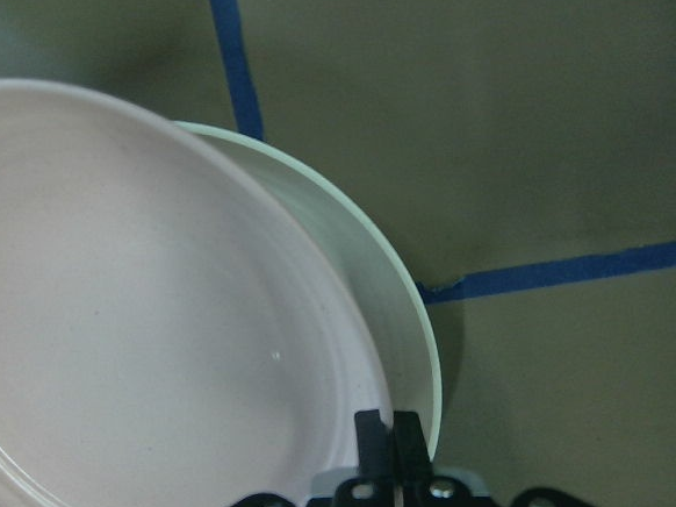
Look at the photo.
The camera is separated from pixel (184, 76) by 0.206 m.
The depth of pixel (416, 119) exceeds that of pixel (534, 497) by 0.092 m.
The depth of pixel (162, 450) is 0.206 m.
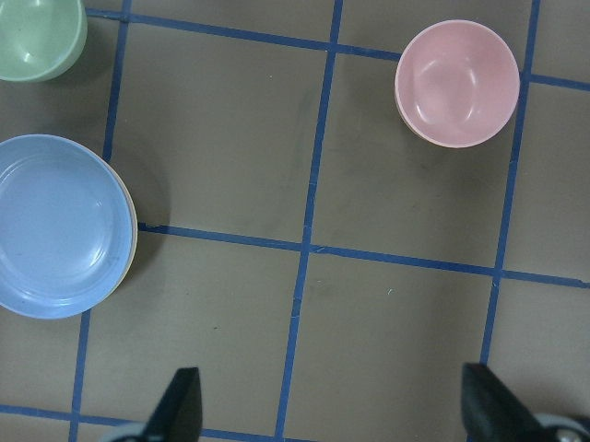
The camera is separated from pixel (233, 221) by 0.510 m.
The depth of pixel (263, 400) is 0.519 m.
